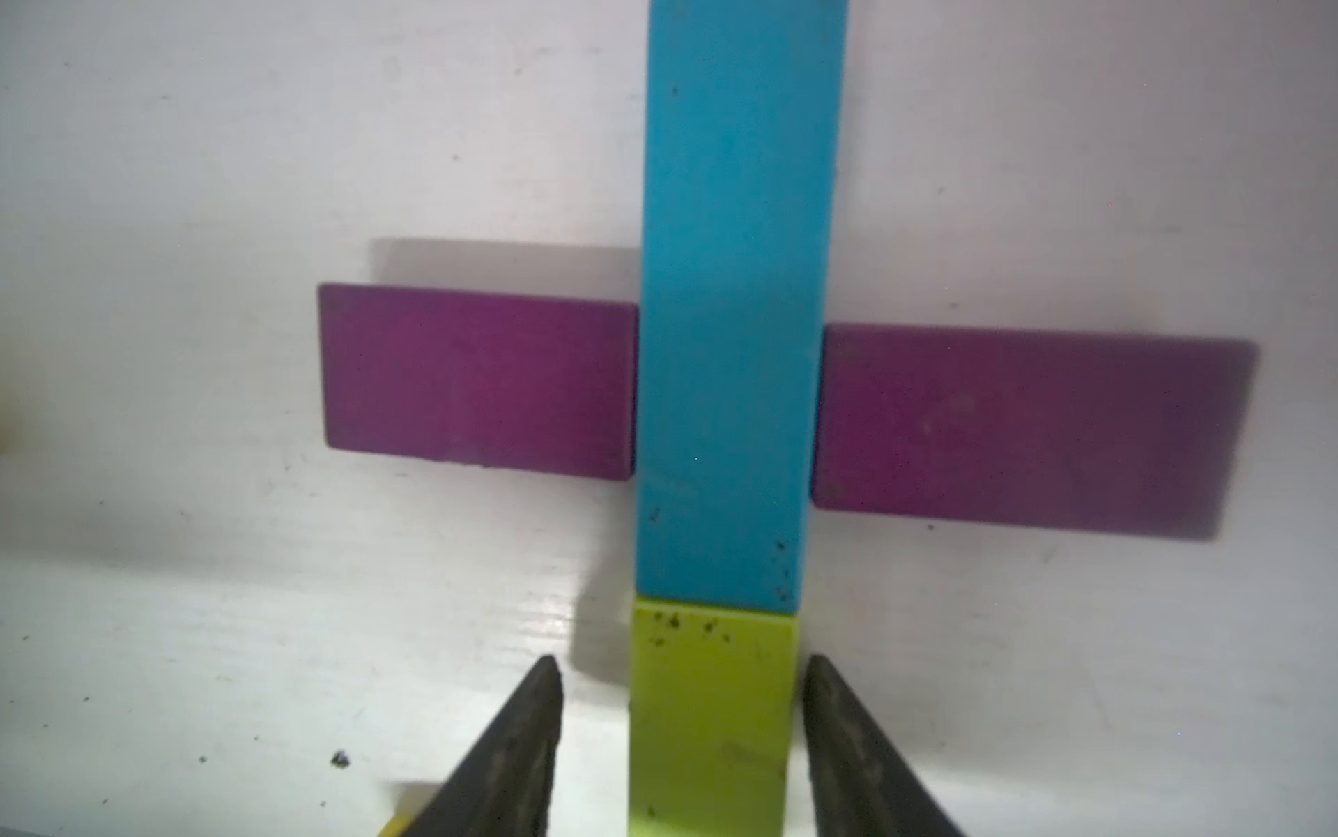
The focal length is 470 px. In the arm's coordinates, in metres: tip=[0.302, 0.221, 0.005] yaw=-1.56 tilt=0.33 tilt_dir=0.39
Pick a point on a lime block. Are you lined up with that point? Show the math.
Lime block: at (712, 717)
Where the gripper would land: (674, 683)
Error right in the picture: about 0.008 m
Error up in the picture: about 0.006 m (as if seen from straight overhead; perspective puts the point's pixel below the landing spot)
Picture right, in the arm's axes = (cos(yaw), sin(yaw)) = (cos(-1.56), sin(-1.56)) = (0.011, -1.000)
Picture up, in the arm's axes = (-sin(yaw), cos(yaw)) = (1.000, 0.011)
Move = error right * picture right + error up * picture up = 0.008 * (0.011, -1.000) + 0.006 * (1.000, 0.011) = (0.006, -0.008) m
New position = tip + move = (0.302, 0.221) + (0.006, -0.008) = (0.308, 0.213) m
Length of the move = sqrt(0.006^2 + (-0.008)^2) = 0.010 m
Lined up (within 0.02 m)? 0.010 < 0.02, so yes
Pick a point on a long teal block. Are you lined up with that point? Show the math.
Long teal block: at (735, 289)
Where the gripper would land: (674, 683)
Error right in the picture: about 0.010 m
Error up in the picture: about 0.072 m
Picture right, in the arm's axes = (cos(yaw), sin(yaw)) = (cos(-1.56), sin(-1.56)) = (0.011, -1.000)
Picture up, in the arm's axes = (-sin(yaw), cos(yaw)) = (1.000, 0.011)
Move = error right * picture right + error up * picture up = 0.010 * (0.011, -1.000) + 0.072 * (1.000, 0.011) = (0.072, -0.009) m
New position = tip + move = (0.302, 0.221) + (0.072, -0.009) = (0.374, 0.212) m
Length of the move = sqrt(0.072^2 + (-0.009)^2) = 0.073 m
Lined up (within 0.02 m)? 0.073 >= 0.02, so no
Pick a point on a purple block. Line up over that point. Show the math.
Purple block: at (478, 381)
Where the gripper would land: (674, 683)
Error right in the picture: about -0.031 m
Error up in the picture: about 0.058 m
Picture right, in the arm's axes = (cos(yaw), sin(yaw)) = (cos(-1.56), sin(-1.56)) = (0.011, -1.000)
Picture up, in the arm's axes = (-sin(yaw), cos(yaw)) = (1.000, 0.011)
Move = error right * picture right + error up * picture up = -0.031 * (0.011, -1.000) + 0.058 * (1.000, 0.011) = (0.058, 0.032) m
New position = tip + move = (0.302, 0.221) + (0.058, 0.032) = (0.360, 0.253) m
Length of the move = sqrt(0.058^2 + 0.032^2) = 0.066 m
Lined up to begin with (within 0.02 m)? 0.066 >= 0.02, so no
